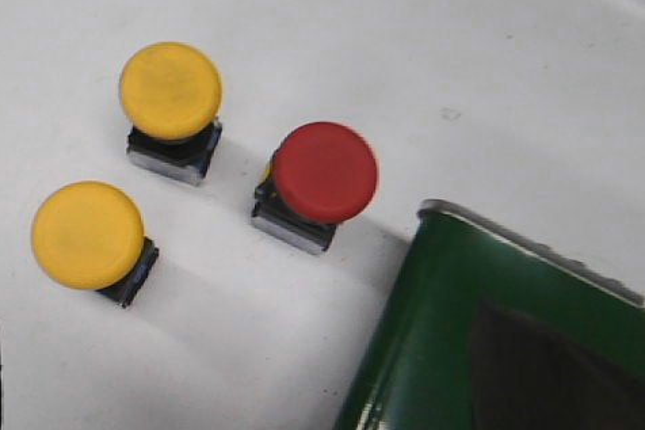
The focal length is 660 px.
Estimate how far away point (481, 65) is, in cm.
33.7
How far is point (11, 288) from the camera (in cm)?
29.5
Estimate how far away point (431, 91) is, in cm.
33.1
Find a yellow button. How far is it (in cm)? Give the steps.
Position in the image: (171, 84)
Opposite edges: (119, 90), (221, 90)
Span in pixels = 221 − 119 = 102 px
Physical span ≈ 3.7 cm
Distance = focal length × physical span ÷ span in pixels = 660 × 3.7 ÷ 102 = 23.9 cm
